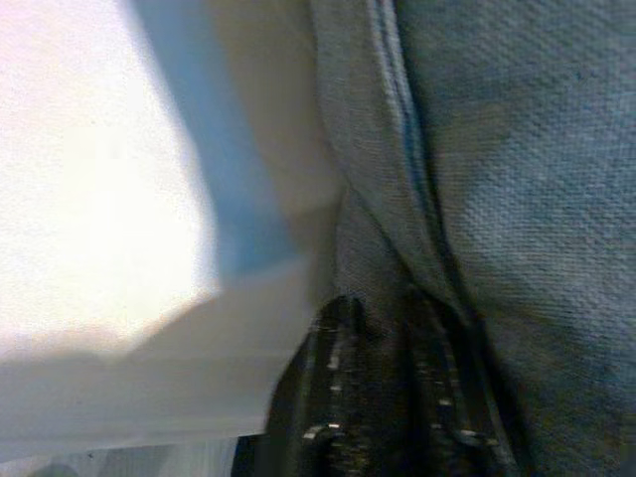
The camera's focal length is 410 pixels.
Tell me how far into the scene the spot at (486, 132) sits, measured from the camera. Measure in cm. Number only.
6.5
the depth at the spot at (583, 186)? Measure in cm. Number only.
6.1
Could you estimate how far the spot at (447, 272) is from the camera? Measure in cm. Number only.
8.0
Distance of the spot at (429, 272) from the lens? Measure in cm. Number only.
8.5
the depth at the spot at (428, 256)? Measure in cm. Number only.
8.3
dist the spot at (358, 332) to the spot at (429, 272)? Measure in cm. Number only.
2.0
Checking: how far is the spot at (461, 404) from my camera right now? Measure in cm. Number only.
6.8
the spot at (358, 332) further than 4.8 centimetres from cam
Reply YES or NO.
YES
